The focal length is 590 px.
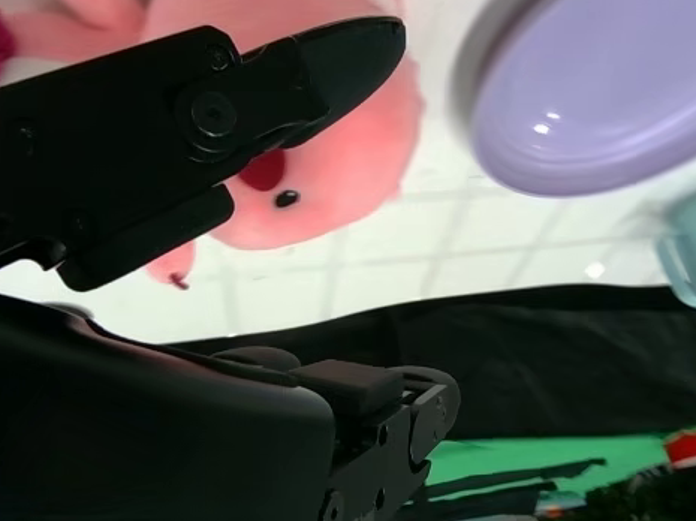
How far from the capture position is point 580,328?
95.4cm

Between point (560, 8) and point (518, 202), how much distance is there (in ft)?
0.679

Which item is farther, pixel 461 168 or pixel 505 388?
pixel 505 388

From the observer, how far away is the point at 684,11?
30.2cm

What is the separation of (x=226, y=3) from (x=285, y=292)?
1.177 ft

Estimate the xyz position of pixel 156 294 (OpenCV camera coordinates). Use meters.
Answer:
(-0.164, 0.029, 0.507)

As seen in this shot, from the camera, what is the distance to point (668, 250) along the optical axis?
0.466 metres

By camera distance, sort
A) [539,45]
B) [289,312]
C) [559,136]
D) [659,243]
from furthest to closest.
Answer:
1. [289,312]
2. [659,243]
3. [559,136]
4. [539,45]

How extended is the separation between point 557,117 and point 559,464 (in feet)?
2.768

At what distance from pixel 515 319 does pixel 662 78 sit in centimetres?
63.3

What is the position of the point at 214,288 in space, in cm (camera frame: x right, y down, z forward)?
(-11.6, 2.4, 51.7)

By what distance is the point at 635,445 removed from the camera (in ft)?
3.198

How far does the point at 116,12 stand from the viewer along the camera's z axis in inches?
9.13

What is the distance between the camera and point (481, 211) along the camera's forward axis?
0.471m

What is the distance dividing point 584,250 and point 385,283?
0.623 ft

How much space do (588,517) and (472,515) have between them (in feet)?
10.462

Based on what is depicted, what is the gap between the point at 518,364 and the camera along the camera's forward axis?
915mm

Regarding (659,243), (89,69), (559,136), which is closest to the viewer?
(89,69)

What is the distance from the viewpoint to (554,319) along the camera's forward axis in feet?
3.119

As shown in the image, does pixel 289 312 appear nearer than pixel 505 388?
Yes

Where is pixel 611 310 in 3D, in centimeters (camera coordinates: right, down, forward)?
(43.8, 8.3, 97.4)

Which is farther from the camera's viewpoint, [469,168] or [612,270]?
[612,270]

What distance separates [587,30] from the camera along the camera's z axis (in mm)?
303
